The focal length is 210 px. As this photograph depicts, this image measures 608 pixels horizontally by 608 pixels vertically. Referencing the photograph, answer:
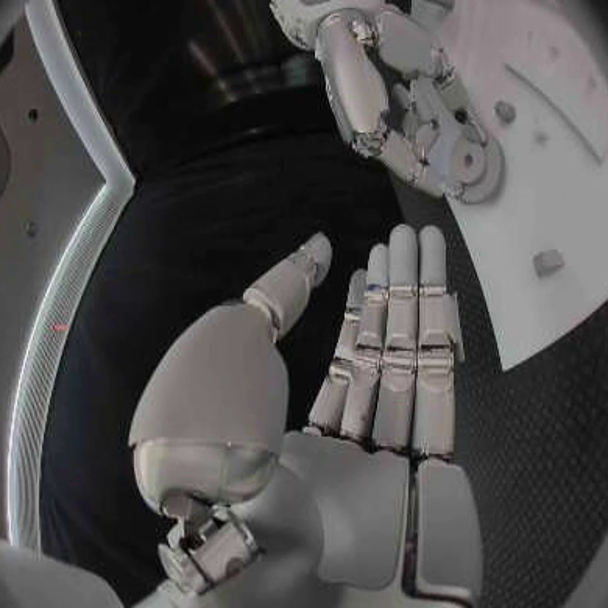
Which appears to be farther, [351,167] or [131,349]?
[351,167]

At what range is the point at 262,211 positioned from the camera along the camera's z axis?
0.928 metres

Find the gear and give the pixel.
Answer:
(471, 173)

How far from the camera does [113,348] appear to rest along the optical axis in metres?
0.736

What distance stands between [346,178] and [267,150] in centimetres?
56.0

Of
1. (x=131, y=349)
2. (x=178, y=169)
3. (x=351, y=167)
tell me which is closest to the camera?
(x=131, y=349)

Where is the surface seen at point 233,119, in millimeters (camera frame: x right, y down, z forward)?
(-446, -949, 1114)

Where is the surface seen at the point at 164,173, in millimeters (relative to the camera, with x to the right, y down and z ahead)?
(-1077, -821, 1313)

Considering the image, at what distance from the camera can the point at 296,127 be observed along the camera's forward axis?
1183 mm

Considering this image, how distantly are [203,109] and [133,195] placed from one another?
32.47 inches

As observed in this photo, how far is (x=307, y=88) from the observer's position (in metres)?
1.002

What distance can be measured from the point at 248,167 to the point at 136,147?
0.902 meters

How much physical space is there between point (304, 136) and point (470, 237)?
126.6 centimetres

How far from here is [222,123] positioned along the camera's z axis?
1.128 metres

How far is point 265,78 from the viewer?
947 mm

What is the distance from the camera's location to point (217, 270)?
0.821 m

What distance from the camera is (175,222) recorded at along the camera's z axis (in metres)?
1.023

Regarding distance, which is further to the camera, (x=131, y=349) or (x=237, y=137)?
(x=237, y=137)
